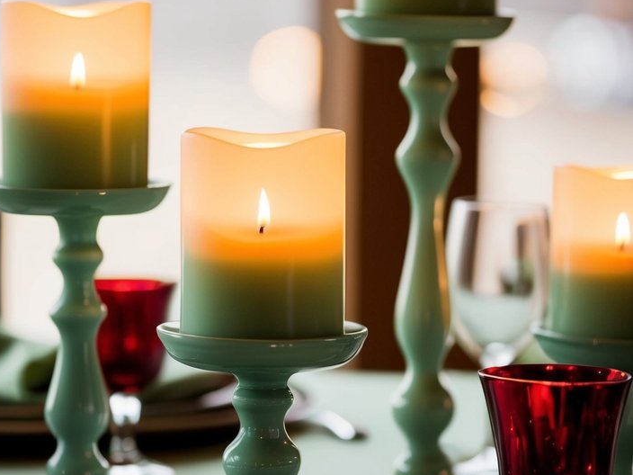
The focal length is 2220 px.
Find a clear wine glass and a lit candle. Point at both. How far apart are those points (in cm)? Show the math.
Clear wine glass: at (494, 291), depth ≈ 132.6 cm
Lit candle: at (263, 233), depth ≈ 103.3 cm
Gap in the image plane ≈ 14.4 cm
Depth gap = 132.6 − 103.3 = 29.3 cm
Distance = √(gap in the image plane² + depth gap²) = √(14.4² + 29.3²) = 32.6 cm
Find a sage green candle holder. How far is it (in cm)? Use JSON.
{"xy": [424, 282], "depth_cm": 121.0}
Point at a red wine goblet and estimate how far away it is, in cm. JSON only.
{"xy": [552, 460], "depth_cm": 97.9}
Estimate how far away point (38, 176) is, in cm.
112.1
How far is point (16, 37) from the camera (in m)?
1.13
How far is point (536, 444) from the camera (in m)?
0.98
